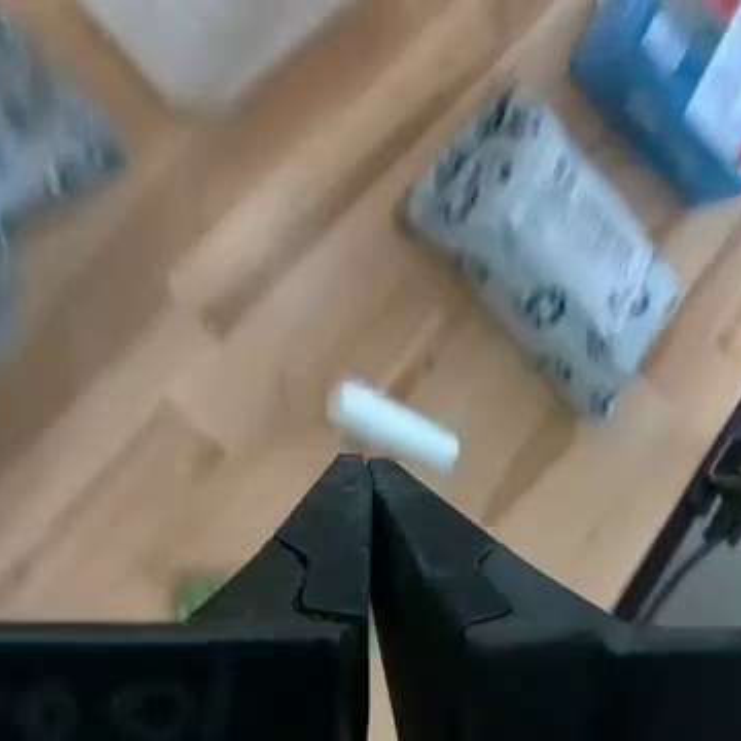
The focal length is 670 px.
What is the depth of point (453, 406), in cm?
40.7
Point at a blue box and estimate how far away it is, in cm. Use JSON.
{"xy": [688, 64], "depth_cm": 43.6}
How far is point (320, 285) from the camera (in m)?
0.375
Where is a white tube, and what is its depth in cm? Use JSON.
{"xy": [369, 414], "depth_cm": 36.0}
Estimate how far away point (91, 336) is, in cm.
32.8
